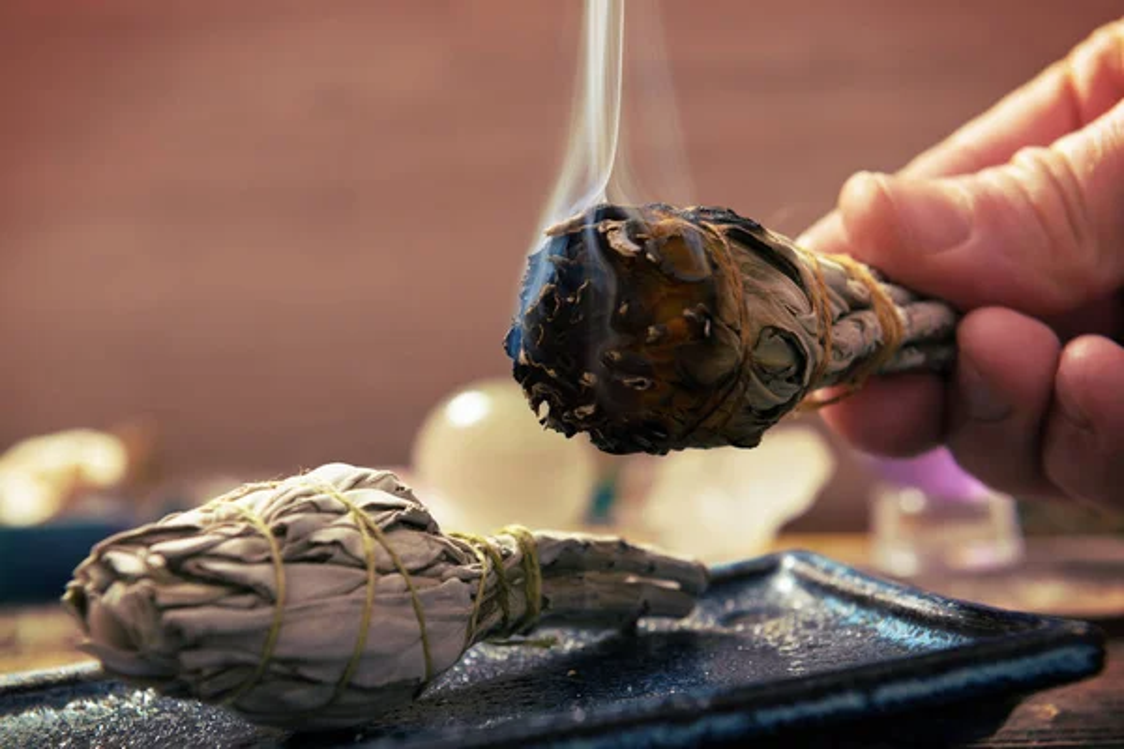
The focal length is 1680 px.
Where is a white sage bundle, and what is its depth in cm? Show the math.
Pixel: (340, 594)
Edges: (75, 611), (705, 577)
Size in pixels = √((705 − 75)² + (611 − 577)²) = 631 px
Real size ≈ 10.0 cm
Depth = focal length × real size / size in pixels = 1680 × 10.0 / 631 = 26.6 cm
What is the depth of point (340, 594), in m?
0.265
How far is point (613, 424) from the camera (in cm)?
27.7
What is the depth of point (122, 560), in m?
0.258
